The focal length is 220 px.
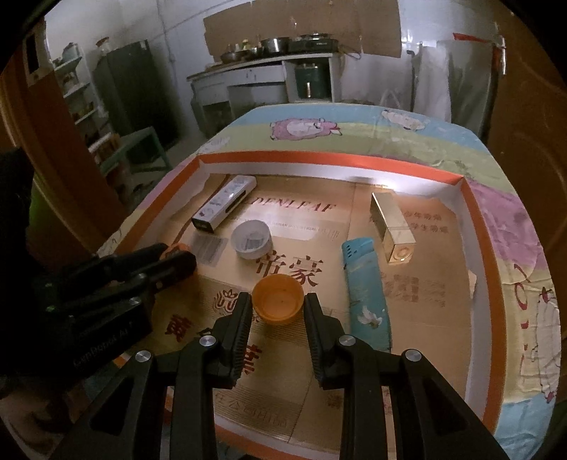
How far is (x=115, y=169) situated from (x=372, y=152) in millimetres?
2044

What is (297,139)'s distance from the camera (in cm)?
30.1

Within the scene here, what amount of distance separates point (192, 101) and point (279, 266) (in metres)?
2.363

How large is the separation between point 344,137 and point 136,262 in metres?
0.303

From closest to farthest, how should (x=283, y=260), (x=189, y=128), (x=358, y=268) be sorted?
1. (x=358, y=268)
2. (x=283, y=260)
3. (x=189, y=128)

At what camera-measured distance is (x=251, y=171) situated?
238mm

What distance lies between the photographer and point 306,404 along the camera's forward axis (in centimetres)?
9.8

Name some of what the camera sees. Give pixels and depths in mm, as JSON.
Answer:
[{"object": "box", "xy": [333, 158], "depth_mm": 196}, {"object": "orange cup", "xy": [277, 299], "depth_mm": 125}]

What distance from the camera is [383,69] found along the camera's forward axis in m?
1.211

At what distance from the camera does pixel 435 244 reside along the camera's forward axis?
0.468ft

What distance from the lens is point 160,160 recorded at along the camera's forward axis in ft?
5.975

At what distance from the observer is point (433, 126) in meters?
0.305

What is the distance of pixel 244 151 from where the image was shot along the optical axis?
22.3 cm

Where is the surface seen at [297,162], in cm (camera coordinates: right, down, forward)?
(1.8, -8.1, 21.2)

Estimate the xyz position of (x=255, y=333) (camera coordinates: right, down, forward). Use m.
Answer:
(-0.015, 0.058, 0.130)

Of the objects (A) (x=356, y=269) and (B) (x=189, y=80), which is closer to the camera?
(A) (x=356, y=269)

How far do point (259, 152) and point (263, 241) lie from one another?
112 millimetres

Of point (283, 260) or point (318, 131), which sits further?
point (318, 131)
